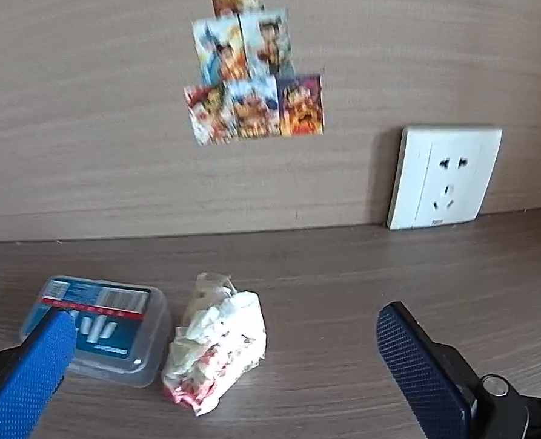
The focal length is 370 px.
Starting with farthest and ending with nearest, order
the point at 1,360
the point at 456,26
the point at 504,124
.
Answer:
the point at 504,124 → the point at 456,26 → the point at 1,360

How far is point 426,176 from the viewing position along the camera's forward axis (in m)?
0.251

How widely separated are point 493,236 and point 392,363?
22.7cm

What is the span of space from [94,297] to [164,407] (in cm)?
7.6

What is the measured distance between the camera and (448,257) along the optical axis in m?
0.258

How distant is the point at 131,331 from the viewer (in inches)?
7.23

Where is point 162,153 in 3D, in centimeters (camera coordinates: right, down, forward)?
(-7.2, -4.5, 24.2)

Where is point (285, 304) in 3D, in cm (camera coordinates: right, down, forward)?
(1.0, 5.4, 23.5)

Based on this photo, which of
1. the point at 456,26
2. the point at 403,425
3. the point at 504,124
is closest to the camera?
the point at 403,425

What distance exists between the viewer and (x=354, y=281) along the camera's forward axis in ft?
0.811

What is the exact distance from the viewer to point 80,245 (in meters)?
0.284

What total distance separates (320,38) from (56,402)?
0.266 meters

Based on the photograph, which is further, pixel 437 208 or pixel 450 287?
pixel 437 208

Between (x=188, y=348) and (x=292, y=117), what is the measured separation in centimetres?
15.1

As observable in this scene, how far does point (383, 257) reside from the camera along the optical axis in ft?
0.859

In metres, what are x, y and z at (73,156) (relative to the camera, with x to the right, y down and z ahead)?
(-0.140, -0.045, 0.237)

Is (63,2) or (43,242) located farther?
(43,242)

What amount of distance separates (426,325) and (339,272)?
0.235ft

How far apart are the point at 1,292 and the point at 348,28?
1.042 feet

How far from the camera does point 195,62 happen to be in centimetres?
20.3

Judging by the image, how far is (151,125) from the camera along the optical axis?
8.97 inches

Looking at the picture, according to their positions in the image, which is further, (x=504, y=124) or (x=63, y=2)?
(x=504, y=124)

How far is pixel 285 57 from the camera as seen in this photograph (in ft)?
0.672
